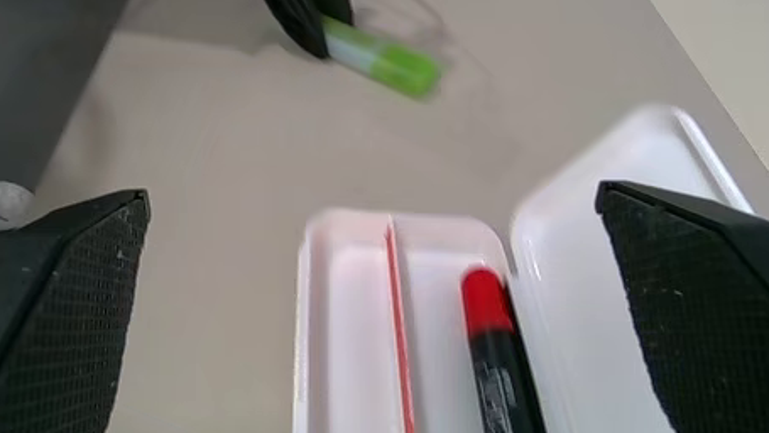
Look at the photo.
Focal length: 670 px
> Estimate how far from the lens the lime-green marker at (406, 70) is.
Roughly 387 millimeters from the viewpoint.
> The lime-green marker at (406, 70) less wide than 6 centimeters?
Yep
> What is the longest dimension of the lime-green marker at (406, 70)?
Looks like 71 millimeters.
